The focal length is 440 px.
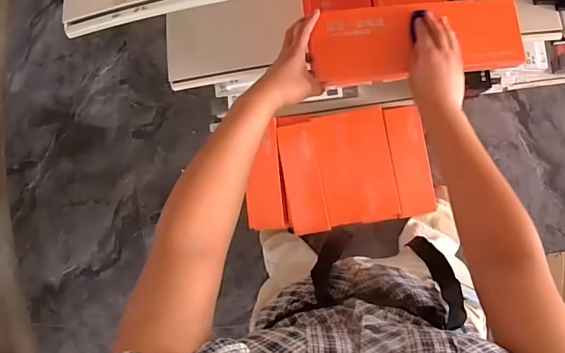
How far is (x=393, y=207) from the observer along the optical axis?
121.9 centimetres

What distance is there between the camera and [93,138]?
63.01 inches

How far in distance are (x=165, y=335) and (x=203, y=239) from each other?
12.7 cm

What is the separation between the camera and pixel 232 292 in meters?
1.56

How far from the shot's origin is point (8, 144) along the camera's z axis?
161.6 centimetres

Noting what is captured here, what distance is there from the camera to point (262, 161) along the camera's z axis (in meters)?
1.29

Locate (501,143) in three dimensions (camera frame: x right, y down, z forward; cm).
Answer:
(74.6, -10.2, 138.0)

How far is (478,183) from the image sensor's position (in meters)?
0.41

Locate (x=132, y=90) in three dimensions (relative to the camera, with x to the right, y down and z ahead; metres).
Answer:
(-0.564, -0.298, 1.550)

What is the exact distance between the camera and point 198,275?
376 millimetres

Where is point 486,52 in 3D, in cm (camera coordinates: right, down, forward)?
(29.0, -17.7, 56.4)

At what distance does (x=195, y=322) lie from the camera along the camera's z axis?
33.1cm

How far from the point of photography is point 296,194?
4.117 feet
